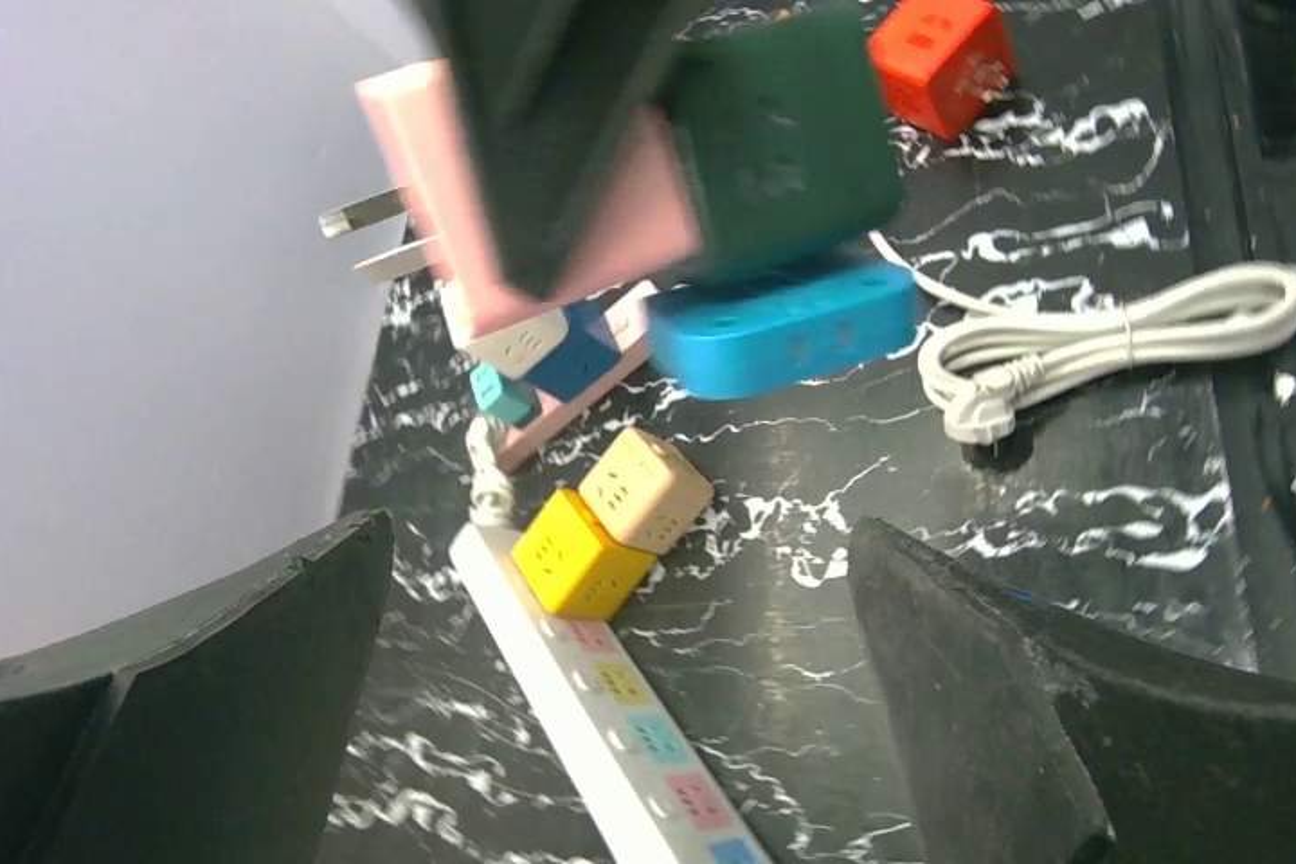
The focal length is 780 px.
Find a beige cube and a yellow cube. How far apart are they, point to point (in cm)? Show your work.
Beige cube: at (645, 490), depth ≈ 48.0 cm
Yellow cube: at (582, 571), depth ≈ 48.1 cm
Gap across the image ≈ 6.3 cm
Depth gap = 48.1 - 48.0 = 0.1 cm
Distance = √(gap across the image² + depth gap²) = √(6.3² + 0.1²) = 6.3 cm
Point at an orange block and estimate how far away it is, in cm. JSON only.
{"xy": [942, 53], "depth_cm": 45.9}
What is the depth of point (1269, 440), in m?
0.35
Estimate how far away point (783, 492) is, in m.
0.49
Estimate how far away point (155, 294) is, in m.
0.66
